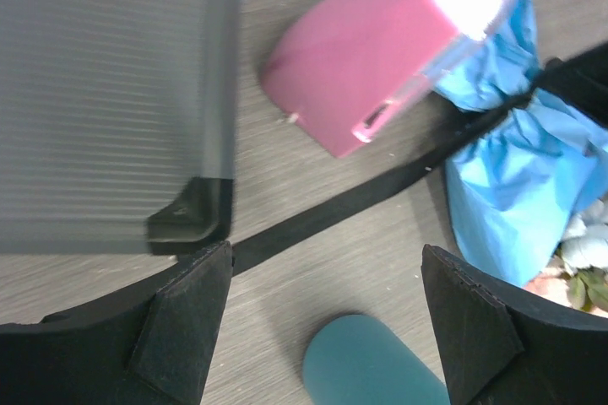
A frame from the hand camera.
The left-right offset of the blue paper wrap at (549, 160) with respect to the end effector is 19.8 centimeters to the right.
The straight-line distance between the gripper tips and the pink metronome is 11.8 centimeters.
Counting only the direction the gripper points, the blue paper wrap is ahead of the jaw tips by 15.4 centimeters.
